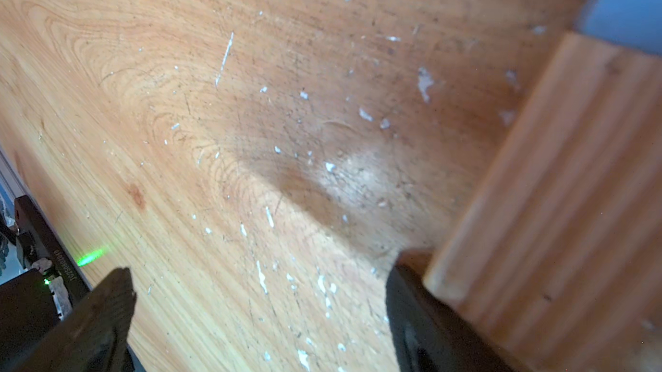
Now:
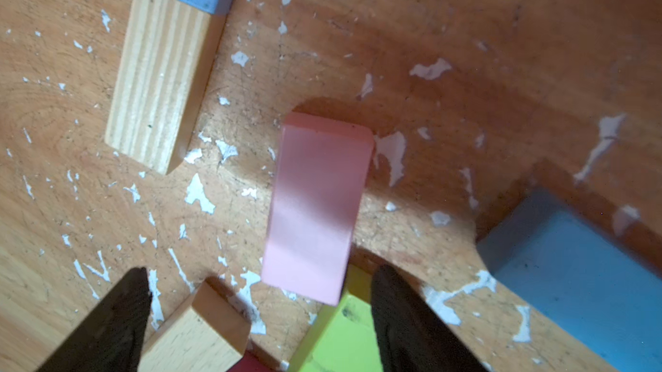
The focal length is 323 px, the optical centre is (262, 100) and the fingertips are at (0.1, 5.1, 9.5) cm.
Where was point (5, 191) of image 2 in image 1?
[232, 271]
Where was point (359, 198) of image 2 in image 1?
out of view
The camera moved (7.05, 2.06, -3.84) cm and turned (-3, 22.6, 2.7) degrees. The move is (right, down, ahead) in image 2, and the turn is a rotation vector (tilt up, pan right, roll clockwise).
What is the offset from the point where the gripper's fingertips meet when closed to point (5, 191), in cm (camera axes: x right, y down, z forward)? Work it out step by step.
In image 1: (232, 271)
Lens distortion: small
Without the rotation = (232, 271) rotated by (3, -22.6, -2.7) degrees = (103, 273)
Shift in x = 103 - 5 = 98 px
Pixels from centre = 103 - 262 = -159 px
Depth = (focal length · move right - pixels from centre · move ahead) / shift = (323 · 7.05 - (-159) · (-3.84)) / 98 = (2277.15 - 610.56) / 98 = 1666.59 / 98 = 17.0 cm
Right of the camera ≈ -13.5 cm
Down from the camera ≈ 4.5 cm
Offset = (right, down, depth) - fingertips = (-13.5, 4.5, 17.0) - (0.1, 5.1, 9.5) = (-13.6, -0.6, 7.5) cm
Between the fingers? no
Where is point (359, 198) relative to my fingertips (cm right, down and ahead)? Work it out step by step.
In image 1: out of view, so can't triangulate
Estimated depth ≈ 10.5 cm
Right of the camera ≈ 3.1 cm
Down from the camera ≈ 2.9 cm
Offset = (right, down, depth) - fingertips = (3.1, 2.9, 10.5) - (0.1, 5.1, 9.5) = (3.0, -2.2, 1.0) cm
Between the fingers? no
